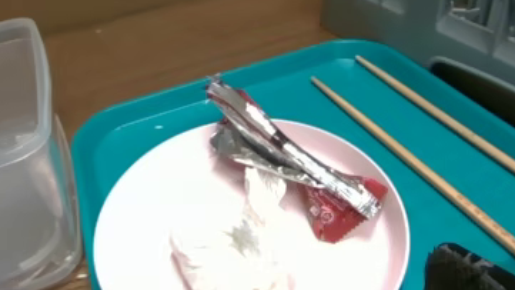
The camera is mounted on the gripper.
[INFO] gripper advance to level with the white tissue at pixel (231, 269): 12.7 centimeters
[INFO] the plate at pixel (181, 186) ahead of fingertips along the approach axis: 19.5 centimeters
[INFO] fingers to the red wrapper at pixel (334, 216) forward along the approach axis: 14.7 centimeters
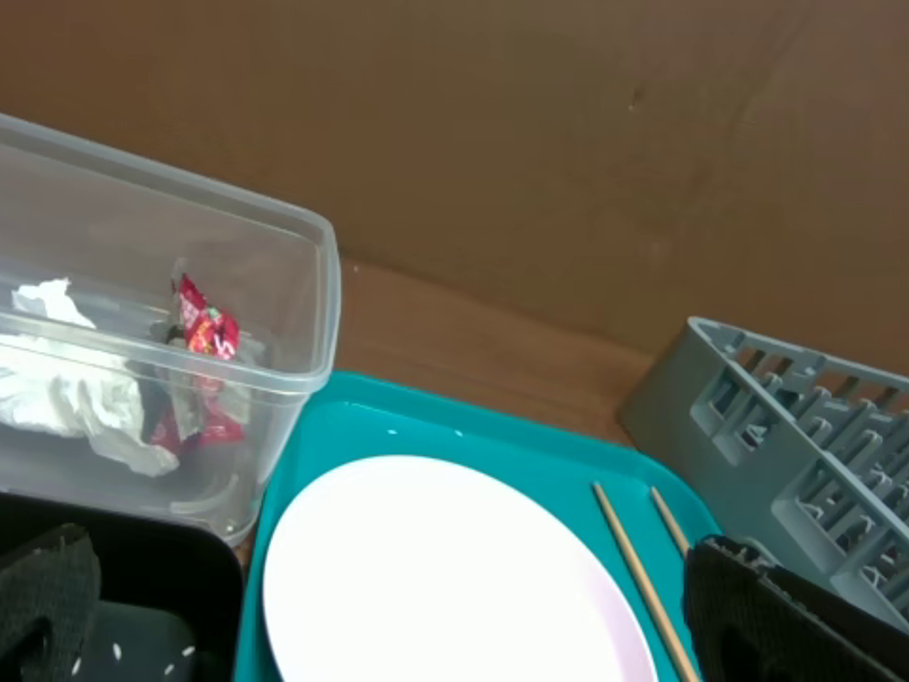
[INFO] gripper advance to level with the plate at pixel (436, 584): 14.7 centimeters
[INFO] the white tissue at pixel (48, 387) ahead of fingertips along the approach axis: 17.0 centimeters
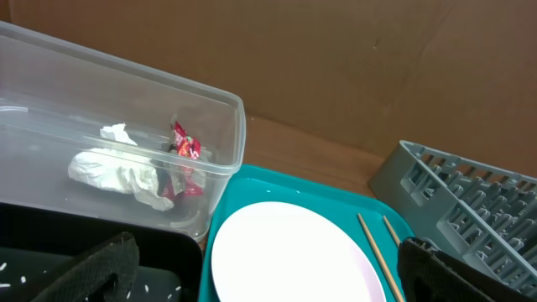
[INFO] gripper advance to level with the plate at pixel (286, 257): 14.8 centimeters
